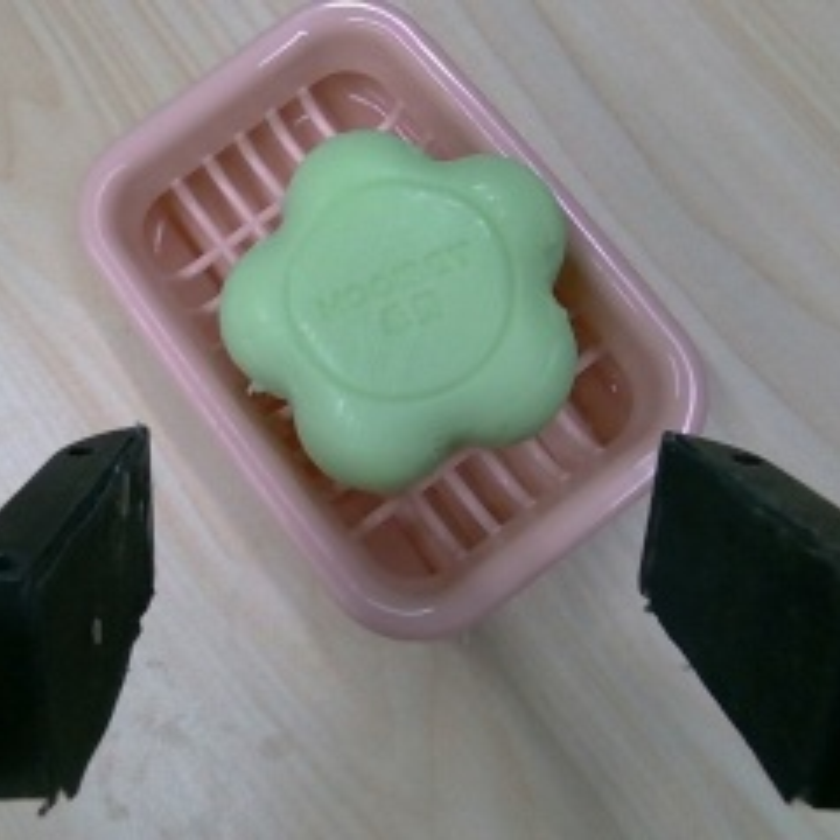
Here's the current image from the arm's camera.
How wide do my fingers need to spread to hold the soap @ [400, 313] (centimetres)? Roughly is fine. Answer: 6 centimetres
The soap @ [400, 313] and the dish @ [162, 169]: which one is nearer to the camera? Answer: The soap
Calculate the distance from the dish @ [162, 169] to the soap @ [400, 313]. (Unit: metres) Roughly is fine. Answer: 0.07 metres
